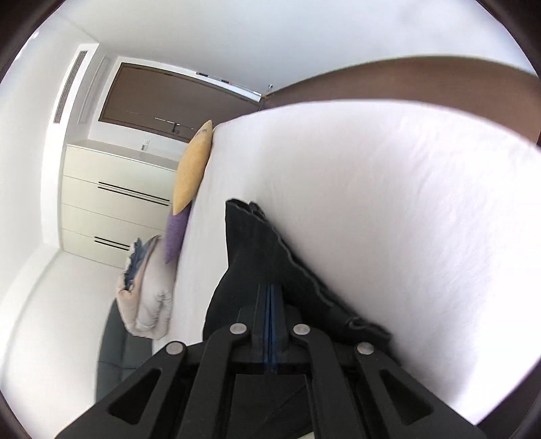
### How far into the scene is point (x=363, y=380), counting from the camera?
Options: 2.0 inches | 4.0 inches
2.0 inches

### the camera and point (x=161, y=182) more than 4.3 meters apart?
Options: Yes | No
No

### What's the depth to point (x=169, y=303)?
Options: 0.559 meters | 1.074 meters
1.074 meters

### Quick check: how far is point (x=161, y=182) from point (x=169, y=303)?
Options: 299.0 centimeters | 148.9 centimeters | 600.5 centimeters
148.9 centimeters

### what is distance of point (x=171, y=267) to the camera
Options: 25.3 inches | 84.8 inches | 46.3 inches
46.3 inches

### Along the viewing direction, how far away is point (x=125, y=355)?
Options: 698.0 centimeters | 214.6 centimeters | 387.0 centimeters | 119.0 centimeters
119.0 centimeters

